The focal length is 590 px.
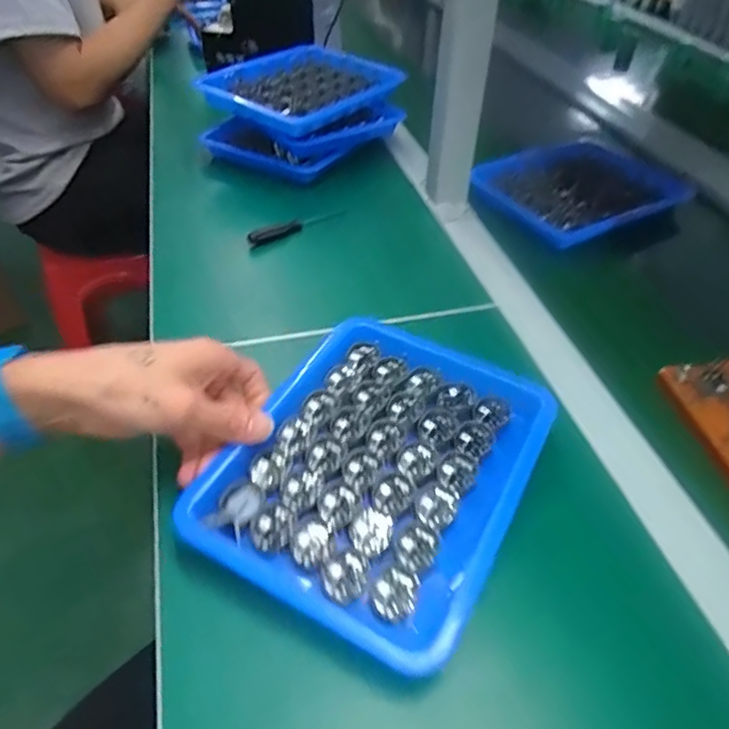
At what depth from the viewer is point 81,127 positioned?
107.6cm

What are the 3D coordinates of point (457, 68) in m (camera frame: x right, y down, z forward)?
(0.089, -0.283, 0.558)

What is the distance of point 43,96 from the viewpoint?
3.257 ft

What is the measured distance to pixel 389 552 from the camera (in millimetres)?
337

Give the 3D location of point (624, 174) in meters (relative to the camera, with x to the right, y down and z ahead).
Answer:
(0.302, -0.219, 0.678)

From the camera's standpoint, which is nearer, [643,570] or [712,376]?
[643,570]

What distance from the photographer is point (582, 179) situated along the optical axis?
687 millimetres

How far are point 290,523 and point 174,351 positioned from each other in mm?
124

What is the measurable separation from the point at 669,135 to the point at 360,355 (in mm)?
1161

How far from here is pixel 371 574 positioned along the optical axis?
32.9cm

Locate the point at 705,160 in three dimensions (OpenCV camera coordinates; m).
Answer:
(0.699, -0.417, 1.200)

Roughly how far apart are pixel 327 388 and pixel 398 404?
52 mm

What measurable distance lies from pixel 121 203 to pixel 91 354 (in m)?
0.921

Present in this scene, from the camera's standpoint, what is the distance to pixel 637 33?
4.129 feet

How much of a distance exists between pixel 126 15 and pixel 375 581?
1018 millimetres

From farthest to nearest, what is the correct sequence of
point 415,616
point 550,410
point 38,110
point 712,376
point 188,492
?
1. point 38,110
2. point 712,376
3. point 550,410
4. point 188,492
5. point 415,616

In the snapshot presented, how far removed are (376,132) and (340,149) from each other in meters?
0.048

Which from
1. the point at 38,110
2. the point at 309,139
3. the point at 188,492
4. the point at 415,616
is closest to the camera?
the point at 415,616

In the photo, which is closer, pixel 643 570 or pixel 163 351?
pixel 163 351

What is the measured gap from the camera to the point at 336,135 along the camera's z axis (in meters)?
0.685

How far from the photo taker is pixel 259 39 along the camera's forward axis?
0.827 meters

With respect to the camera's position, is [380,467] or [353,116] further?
[353,116]

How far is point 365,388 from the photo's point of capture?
426 millimetres
